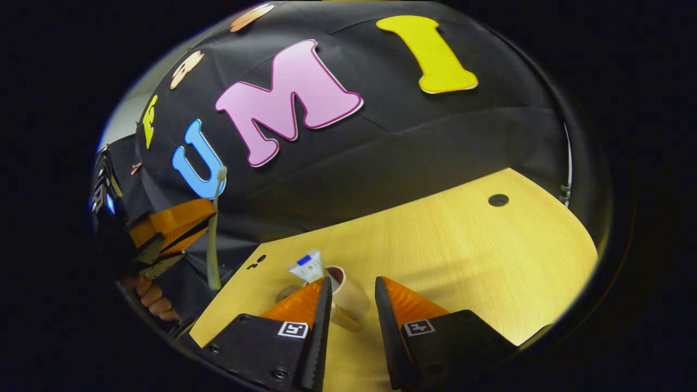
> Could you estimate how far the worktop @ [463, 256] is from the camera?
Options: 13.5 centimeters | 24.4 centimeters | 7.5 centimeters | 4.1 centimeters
24.4 centimeters
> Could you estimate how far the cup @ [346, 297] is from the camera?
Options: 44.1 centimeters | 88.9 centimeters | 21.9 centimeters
21.9 centimeters
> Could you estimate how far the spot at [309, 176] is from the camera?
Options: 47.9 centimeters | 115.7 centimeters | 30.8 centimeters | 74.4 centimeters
47.9 centimeters
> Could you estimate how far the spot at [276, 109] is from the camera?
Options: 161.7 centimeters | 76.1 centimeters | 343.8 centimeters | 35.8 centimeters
35.8 centimeters
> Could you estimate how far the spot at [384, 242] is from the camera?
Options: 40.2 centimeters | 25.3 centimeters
40.2 centimeters
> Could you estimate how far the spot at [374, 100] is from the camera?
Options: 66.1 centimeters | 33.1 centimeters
33.1 centimeters
